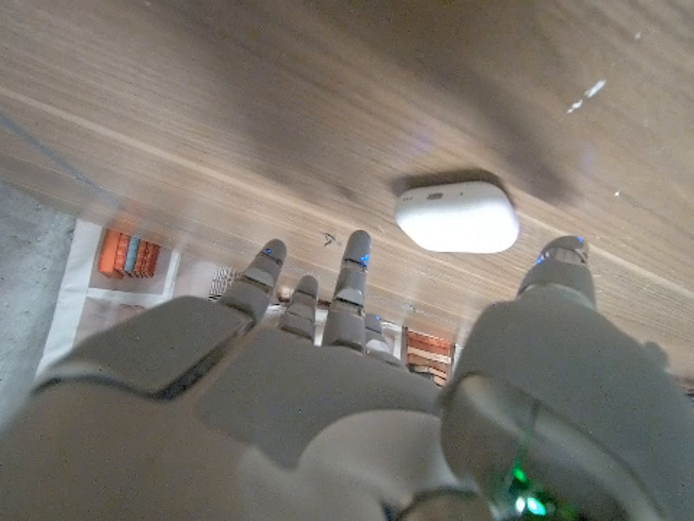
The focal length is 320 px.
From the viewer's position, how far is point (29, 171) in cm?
43.0

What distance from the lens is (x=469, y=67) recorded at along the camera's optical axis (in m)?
0.097

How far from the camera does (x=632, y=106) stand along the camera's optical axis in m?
0.089

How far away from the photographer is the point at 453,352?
0.802m

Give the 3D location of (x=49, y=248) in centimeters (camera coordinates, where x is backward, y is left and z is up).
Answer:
(-68.9, 57.4, 2.0)

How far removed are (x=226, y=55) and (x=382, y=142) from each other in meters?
0.067

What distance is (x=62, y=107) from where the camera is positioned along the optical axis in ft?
0.736

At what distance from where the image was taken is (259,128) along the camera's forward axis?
0.169 meters

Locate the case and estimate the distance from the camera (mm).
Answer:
[456,217], 147 mm

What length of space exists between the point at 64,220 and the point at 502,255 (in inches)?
32.43

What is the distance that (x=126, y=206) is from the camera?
443 mm

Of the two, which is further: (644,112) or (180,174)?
(180,174)

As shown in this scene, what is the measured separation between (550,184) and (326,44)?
0.340 feet

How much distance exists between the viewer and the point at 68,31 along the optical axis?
0.489ft

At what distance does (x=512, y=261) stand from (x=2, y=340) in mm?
887

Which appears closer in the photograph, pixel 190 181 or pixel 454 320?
pixel 190 181

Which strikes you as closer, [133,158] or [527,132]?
[527,132]

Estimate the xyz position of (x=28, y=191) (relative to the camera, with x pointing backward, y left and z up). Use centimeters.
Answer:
(-58.3, 51.6, 10.2)
